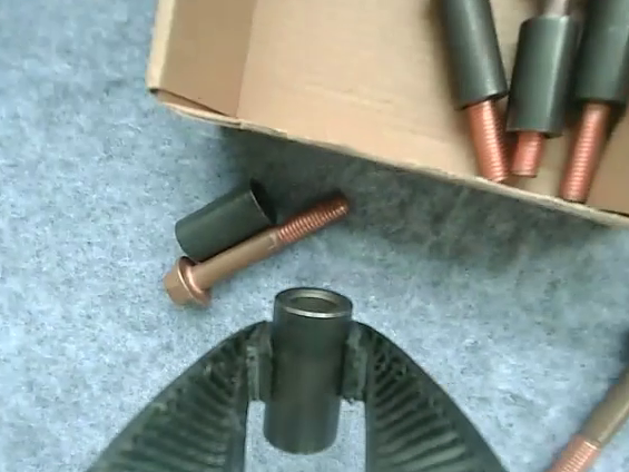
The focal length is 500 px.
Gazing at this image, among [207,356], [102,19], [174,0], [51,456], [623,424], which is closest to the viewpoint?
[207,356]

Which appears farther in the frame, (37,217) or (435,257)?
(37,217)

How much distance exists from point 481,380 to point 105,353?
0.15 m

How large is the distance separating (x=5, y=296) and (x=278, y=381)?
167 millimetres

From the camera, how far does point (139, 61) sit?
199mm

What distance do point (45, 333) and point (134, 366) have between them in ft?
0.14

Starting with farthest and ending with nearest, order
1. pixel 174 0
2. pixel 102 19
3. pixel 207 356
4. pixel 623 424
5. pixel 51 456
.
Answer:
pixel 51 456, pixel 102 19, pixel 623 424, pixel 174 0, pixel 207 356

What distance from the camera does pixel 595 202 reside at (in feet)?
0.50

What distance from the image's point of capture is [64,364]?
0.723 feet

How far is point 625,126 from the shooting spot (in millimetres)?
149

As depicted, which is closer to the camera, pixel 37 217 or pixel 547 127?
pixel 547 127

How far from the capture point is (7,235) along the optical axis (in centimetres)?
22.1

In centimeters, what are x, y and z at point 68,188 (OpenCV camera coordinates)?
(-10.1, -1.9, 21.2)

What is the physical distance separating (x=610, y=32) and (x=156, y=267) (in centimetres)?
17.8

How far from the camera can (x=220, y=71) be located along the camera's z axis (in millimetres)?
172

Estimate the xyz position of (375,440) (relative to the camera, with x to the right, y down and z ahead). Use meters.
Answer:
(0.011, 0.036, 0.088)

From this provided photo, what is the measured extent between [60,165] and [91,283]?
5.0 cm

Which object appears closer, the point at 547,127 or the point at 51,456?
the point at 547,127

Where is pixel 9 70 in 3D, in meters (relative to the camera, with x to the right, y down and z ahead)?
(-0.125, -0.068, 0.213)

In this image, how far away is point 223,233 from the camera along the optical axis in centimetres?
18.2

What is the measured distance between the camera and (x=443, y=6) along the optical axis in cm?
15.4

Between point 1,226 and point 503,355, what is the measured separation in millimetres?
211

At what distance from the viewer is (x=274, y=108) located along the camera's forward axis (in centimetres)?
18.6
